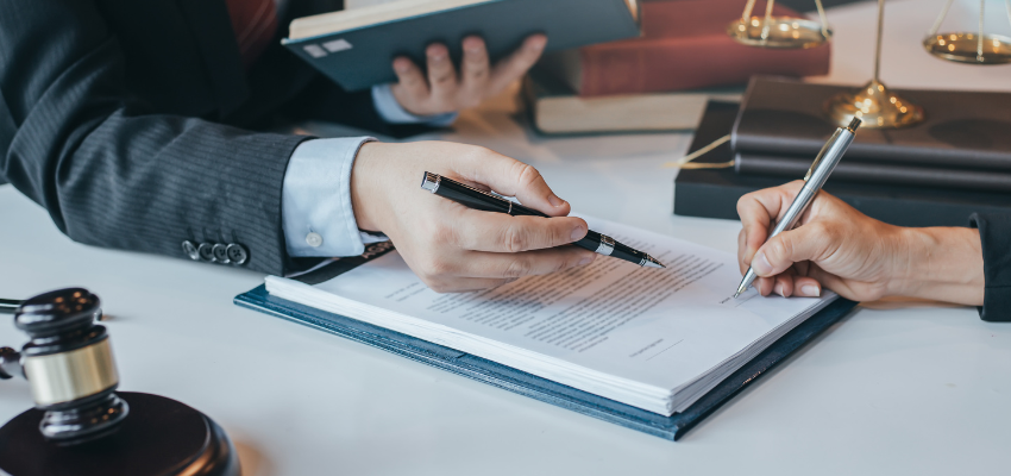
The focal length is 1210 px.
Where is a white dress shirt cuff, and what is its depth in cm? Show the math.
Position in the image: (321, 200)
Opposite edges: (321, 256), (322, 139)
Size in the image = √((322 − 321)² + (256 − 139)²) = 117 px
Physical size ≈ 6.7 cm
Depth = focal length × physical size ÷ size in the image = 1210 × 6.7 ÷ 117 = 69.3 cm
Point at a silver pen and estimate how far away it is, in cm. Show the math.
Position in the image: (810, 187)
Opposite edges: (734, 296), (855, 118)
Size in the image = √((855 − 734)² + (296 − 118)²) = 215 px
Physical size ≈ 11.7 cm
Depth = focal length × physical size ÷ size in the image = 1210 × 11.7 ÷ 215 = 65.8 cm
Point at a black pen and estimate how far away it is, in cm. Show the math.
Position in the image: (519, 210)
Opposite edges: (424, 179), (664, 267)
Size in the image = √((664 − 424)² + (267 − 179)²) = 256 px
Physical size ≈ 13.3 cm
Depth = focal length × physical size ÷ size in the image = 1210 × 13.3 ÷ 256 = 62.9 cm
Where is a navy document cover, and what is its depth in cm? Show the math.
Position in the image: (573, 327)
Opposite edges: (236, 299), (840, 318)
Size in the image = √((840 − 236)² + (318 − 299)²) = 604 px
Physical size ≈ 31.4 cm
Depth = focal length × physical size ÷ size in the image = 1210 × 31.4 ÷ 604 = 62.9 cm
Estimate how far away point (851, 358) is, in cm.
62.8
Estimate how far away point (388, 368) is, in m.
0.62
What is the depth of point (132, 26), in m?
0.83
